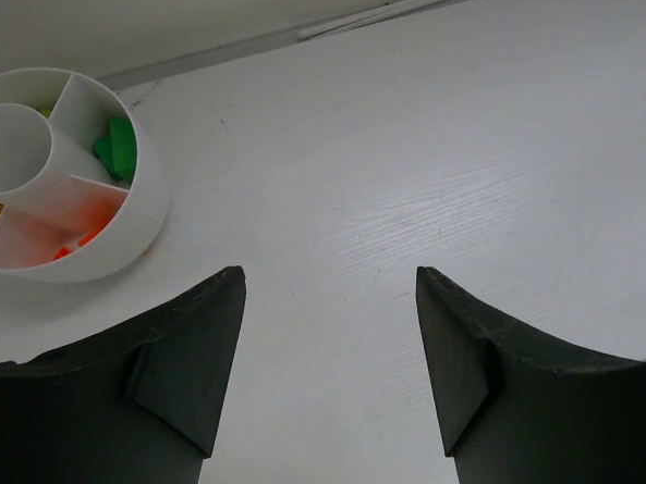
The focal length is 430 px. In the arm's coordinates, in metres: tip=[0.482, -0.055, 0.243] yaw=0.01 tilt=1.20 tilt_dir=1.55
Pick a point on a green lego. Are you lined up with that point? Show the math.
Green lego: at (117, 147)
Going straight down, the gripper lands at: (320, 328)
Gap right in the picture ≈ -0.159 m
Gap up in the picture ≈ 0.133 m
Picture right, in the arm's axes = (cos(yaw), sin(yaw)) = (cos(0.01), sin(0.01)) = (1.000, 0.010)
Picture up, in the arm's axes = (-sin(yaw), cos(yaw)) = (-0.010, 1.000)
Move = gap right × picture right + gap up × picture up = -0.159 × (1.000, 0.010) + 0.133 × (-0.010, 1.000) = (-0.160, 0.131) m
Target = tip + move = (0.482, -0.055) + (-0.160, 0.131) = (0.322, 0.076) m
Distance to move = √((-0.160)² + 0.131²) = 0.207 m
Lined up (within 0.02 m)? 0.207 ≥ 0.02, so no
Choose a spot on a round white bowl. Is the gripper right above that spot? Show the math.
Round white bowl: at (145, 216)
Going straight down, the gripper lands at: (320, 328)
Gap right in the picture ≈ -0.132 m
Gap up in the picture ≈ 0.077 m
Picture right, in the arm's axes = (cos(yaw), sin(yaw)) = (cos(0.01), sin(0.01)) = (1.000, 0.010)
Picture up, in the arm's axes = (-sin(yaw), cos(yaw)) = (-0.010, 1.000)
Move = gap right × picture right + gap up × picture up = -0.132 × (1.000, 0.010) + 0.077 × (-0.010, 1.000) = (-0.133, 0.076) m
Target = tip + move = (0.482, -0.055) + (-0.133, 0.076) = (0.349, 0.021) m
Distance to move = √((-0.133)² + 0.076²) = 0.153 m
Lined up (within 0.02 m)? 0.153 ≥ 0.02, so no
